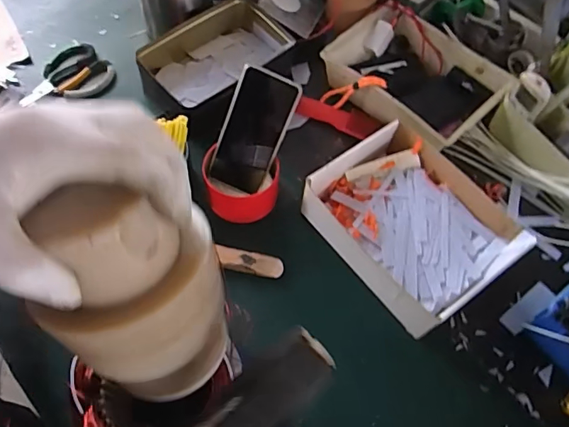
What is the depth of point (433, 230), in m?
0.577
